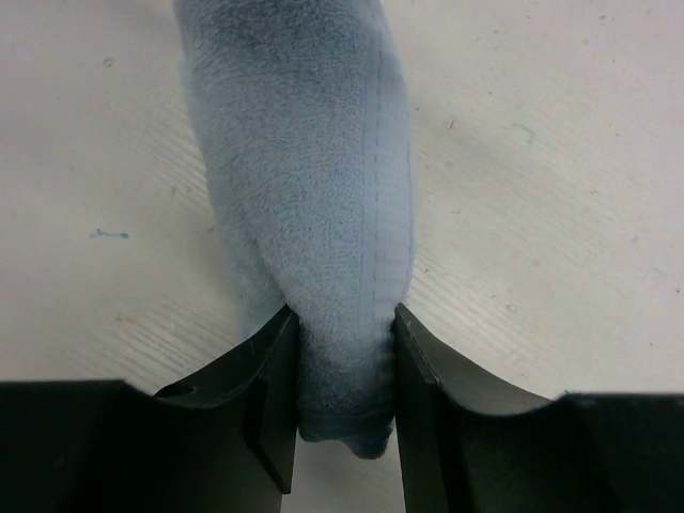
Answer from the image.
Q1. You're trying to reach the light blue towel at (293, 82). Move left or right?
A1. left

Q2. If the end effector travels 0.9 inches straight along where it's pointed, does it stop short of the light blue towel?
A2. yep

